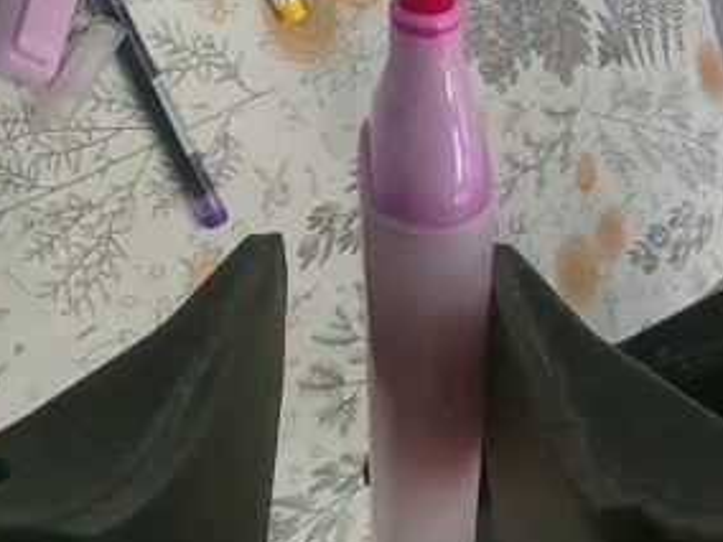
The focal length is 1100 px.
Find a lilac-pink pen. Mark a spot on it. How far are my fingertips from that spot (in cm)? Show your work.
Where the fingertips would meet: at (386, 262), depth ≈ 14.9 cm
Lilac-pink pen: at (423, 136), depth ≈ 11.1 cm
Ahead = object depth - fingertip depth = 11.1 - 14.9 = -3.8 cm
Right of the fingertips ≈ 0.4 cm
Down from the fingertips ≈ -1.7 cm
Distance = sqrt(ahead^2 + right^2 + down^2) = sqrt((-3.8)^2 + 0.4^2 + (-1.7)^2) = 4.2 cm
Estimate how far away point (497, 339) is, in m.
0.122
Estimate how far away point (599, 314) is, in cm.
58.6
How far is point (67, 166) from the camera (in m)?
0.361
